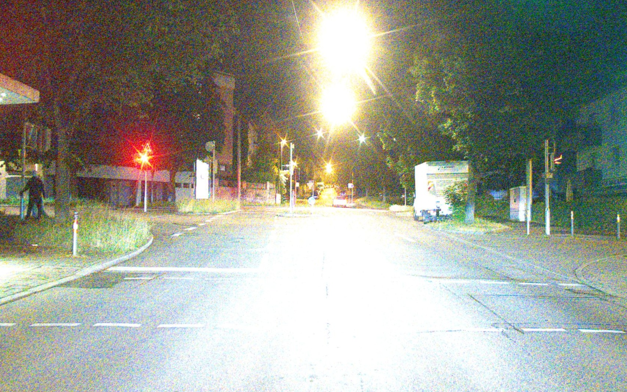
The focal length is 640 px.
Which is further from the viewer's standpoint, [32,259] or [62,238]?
[62,238]

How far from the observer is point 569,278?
39.1 feet

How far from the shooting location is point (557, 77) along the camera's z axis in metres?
24.8

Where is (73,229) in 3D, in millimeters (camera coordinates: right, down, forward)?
(-6126, 811, 16717)

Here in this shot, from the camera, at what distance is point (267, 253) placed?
16.2 m

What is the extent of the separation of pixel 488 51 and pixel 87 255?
669 inches

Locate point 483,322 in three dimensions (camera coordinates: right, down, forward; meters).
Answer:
(2.06, 1.46, 7.68)

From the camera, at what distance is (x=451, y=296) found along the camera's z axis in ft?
31.8

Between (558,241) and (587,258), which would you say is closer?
(587,258)

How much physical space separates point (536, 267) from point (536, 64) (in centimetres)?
1777

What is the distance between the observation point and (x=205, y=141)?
163ft

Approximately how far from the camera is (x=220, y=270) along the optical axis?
12642 mm

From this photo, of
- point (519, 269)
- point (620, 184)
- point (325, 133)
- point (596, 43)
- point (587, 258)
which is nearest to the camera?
point (519, 269)

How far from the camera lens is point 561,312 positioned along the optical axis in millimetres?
8396

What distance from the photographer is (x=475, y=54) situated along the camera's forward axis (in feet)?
81.4

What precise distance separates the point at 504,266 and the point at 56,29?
37.9 ft

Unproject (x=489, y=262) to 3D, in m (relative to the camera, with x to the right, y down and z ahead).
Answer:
(4.11, 1.47, 14.79)

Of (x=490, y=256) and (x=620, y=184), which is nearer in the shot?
(x=490, y=256)

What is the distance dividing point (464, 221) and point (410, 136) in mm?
13641

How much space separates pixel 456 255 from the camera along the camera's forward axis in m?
16.4

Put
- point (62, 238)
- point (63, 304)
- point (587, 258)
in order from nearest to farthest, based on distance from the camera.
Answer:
point (63, 304) → point (587, 258) → point (62, 238)

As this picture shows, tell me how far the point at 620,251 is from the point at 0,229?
18.9 metres

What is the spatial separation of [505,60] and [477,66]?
2847mm
